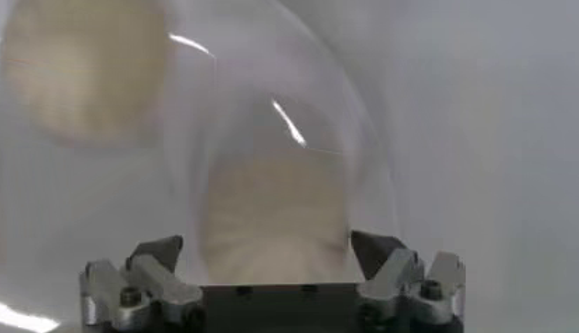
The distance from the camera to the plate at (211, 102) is 25.5cm.
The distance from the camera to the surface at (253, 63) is 25.7cm.
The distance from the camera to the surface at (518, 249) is 30.4cm.
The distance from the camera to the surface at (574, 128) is 31.8cm.
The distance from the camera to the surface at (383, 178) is 26.3cm.
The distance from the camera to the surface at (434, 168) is 29.3cm.
